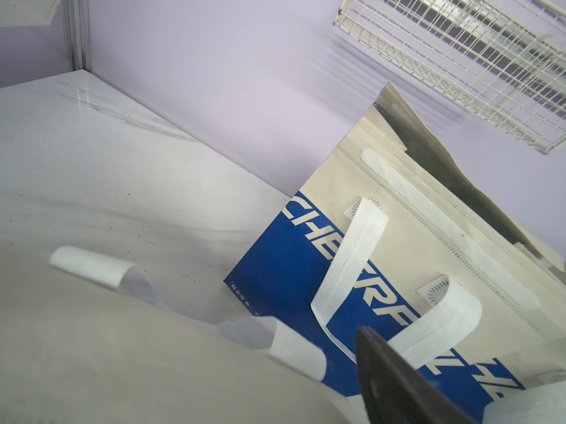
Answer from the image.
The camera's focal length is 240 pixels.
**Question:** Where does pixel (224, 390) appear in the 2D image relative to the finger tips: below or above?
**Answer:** below

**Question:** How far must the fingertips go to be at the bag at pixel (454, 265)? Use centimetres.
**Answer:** 17.8

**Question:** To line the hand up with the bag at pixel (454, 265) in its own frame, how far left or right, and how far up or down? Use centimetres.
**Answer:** right: 15.4 / down: 3.2

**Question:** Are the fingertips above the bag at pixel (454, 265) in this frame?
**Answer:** no

